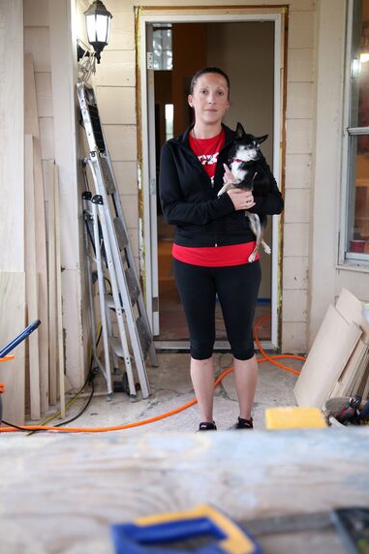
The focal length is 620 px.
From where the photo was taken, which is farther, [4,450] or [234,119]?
[234,119]

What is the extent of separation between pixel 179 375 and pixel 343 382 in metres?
1.38

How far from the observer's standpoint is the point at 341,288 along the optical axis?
4.09m

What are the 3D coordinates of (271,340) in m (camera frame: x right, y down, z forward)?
(0.64, 0.46, 4.50)

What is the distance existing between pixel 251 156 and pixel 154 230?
1.97 metres

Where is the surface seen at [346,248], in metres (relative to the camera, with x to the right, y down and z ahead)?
(1.08, -0.19, 4.10)

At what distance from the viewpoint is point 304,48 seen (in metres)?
4.07

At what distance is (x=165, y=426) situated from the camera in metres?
3.22

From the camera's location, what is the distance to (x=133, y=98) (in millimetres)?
4159

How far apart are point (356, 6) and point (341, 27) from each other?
0.16m

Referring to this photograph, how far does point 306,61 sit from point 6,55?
196 cm

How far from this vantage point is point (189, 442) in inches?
40.8

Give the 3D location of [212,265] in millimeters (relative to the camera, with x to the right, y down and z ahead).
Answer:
(118, -47, 2601)

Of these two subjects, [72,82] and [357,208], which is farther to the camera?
[357,208]

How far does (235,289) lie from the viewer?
103 inches

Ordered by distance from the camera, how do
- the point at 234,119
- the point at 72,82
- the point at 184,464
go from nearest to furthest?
the point at 184,464 < the point at 72,82 < the point at 234,119

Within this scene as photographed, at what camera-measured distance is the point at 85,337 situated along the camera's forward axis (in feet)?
12.2

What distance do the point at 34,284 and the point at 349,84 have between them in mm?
2334

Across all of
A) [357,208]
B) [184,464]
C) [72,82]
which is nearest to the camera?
[184,464]

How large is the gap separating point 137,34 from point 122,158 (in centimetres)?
81

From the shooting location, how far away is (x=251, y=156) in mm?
2502

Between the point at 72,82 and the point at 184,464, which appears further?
the point at 72,82

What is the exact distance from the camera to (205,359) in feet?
9.20
